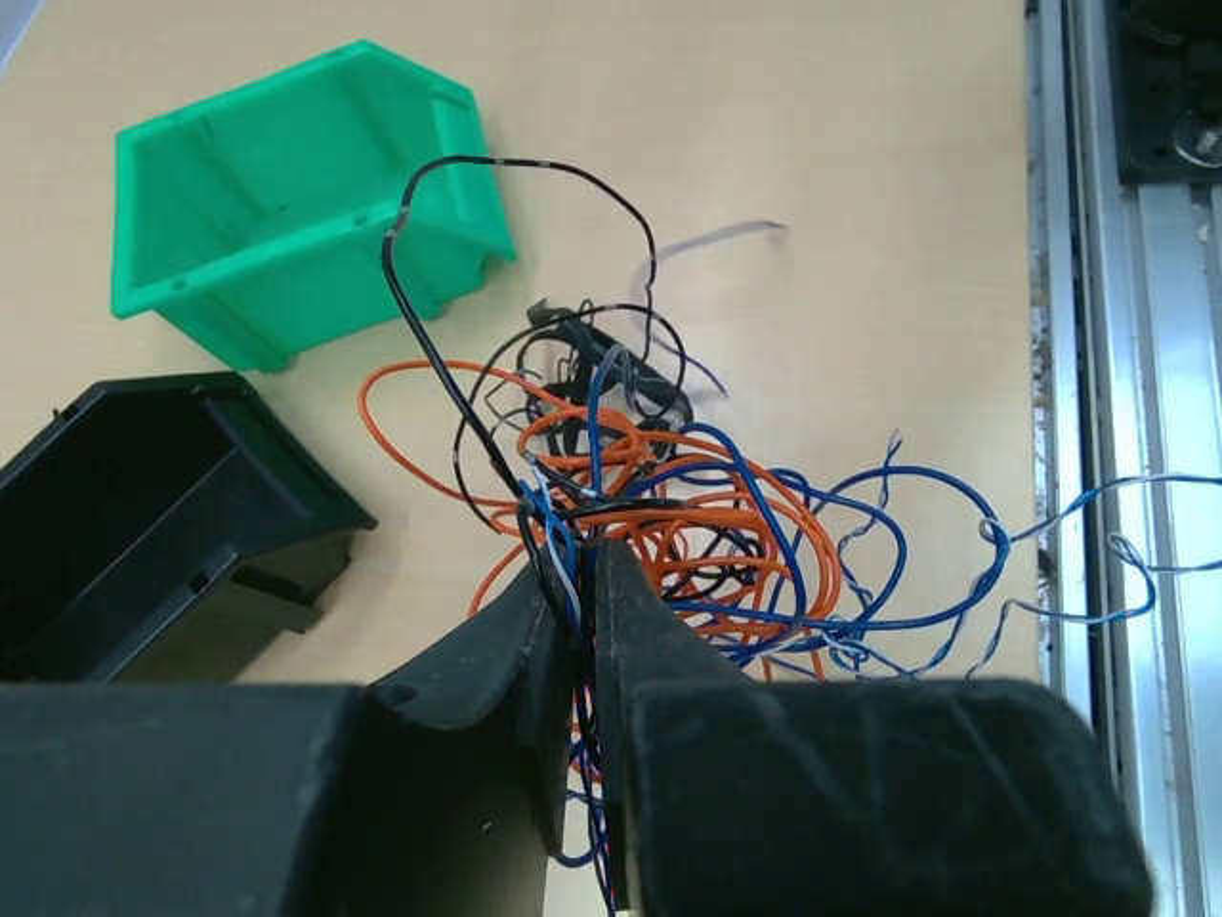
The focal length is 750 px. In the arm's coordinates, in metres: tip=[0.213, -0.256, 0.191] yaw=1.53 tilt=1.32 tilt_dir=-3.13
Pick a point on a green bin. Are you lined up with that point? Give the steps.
Green bin: pixel (256, 195)
Going straight down, the gripper lands at: (692, 680)
Gap right in the picture ≈ -0.233 m
Gap up in the picture ≈ 0.272 m
Picture right, in the arm's axes = (cos(yaw), sin(yaw)) = (cos(1.53), sin(1.53)) = (0.041, 0.999)
Picture up, in the arm's axes = (-sin(yaw), cos(yaw)) = (-0.999, 0.041)
Move = gap right · picture right + gap up · picture up = -0.233 · (0.041, 0.999) + 0.272 · (-0.999, 0.041) = (-0.281, -0.222) m
New position = tip + move = (0.213, -0.256) + (-0.281, -0.222) = (-0.068, -0.478) m
Distance to move = √((-0.281)² + (-0.222)²) = 0.358 m
Lined up (within 0.02 m)? 0.358 ≥ 0.02, so no
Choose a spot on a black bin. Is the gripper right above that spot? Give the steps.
Black bin: pixel (176, 533)
Going straight down, the gripper lands at: (692, 680)
Gap right in the picture ≈ -0.257 m
Gap up in the picture ≈ 0.079 m
Picture right, in the arm's axes = (cos(yaw), sin(yaw)) = (cos(1.53), sin(1.53)) = (0.041, 0.999)
Picture up, in the arm's axes = (-sin(yaw), cos(yaw)) = (-0.999, 0.041)
Move = gap right · picture right + gap up · picture up = -0.257 · (0.041, 0.999) + 0.079 · (-0.999, 0.041) = (-0.089, -0.254) m
New position = tip + move = (0.213, -0.256) + (-0.089, -0.254) = (0.124, -0.510) m
Distance to move = √((-0.089)² + (-0.254)²) = 0.269 m
Lined up (within 0.02 m)? 0.269 ≥ 0.02, so no
